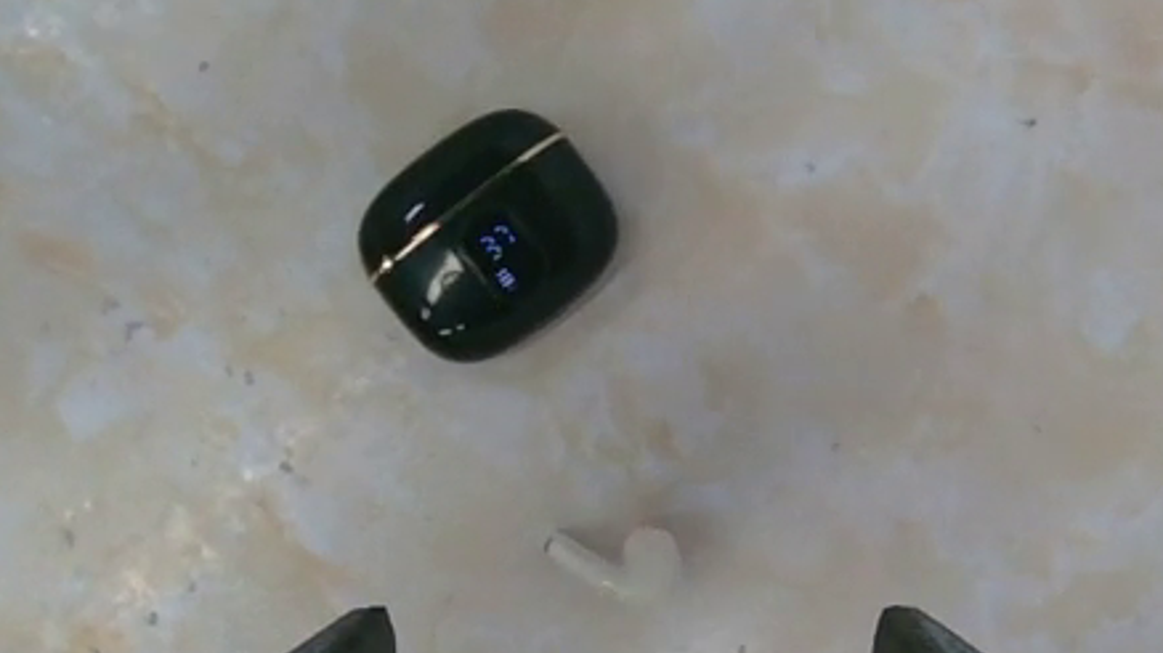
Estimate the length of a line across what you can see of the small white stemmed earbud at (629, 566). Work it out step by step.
Physical span ~ 2.7 cm
Opposite edges: (567, 569), (681, 565)
Span in pixels = sqrt((681 - 567)**2 + (569 - 565)**2) = 114 px
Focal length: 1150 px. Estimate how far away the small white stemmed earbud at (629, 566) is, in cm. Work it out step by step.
Distance = focal length * physical span / span in pixels = 1150 * 2.7 / 114 = 27.2 cm
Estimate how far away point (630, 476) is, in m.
0.274
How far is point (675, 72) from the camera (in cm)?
26.7
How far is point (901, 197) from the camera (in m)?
0.274
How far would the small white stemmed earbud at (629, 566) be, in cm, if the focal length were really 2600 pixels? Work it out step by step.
Distance = focal length * physical span / span in pixels = 2600 * 2.7 / 114 = 61.6 cm
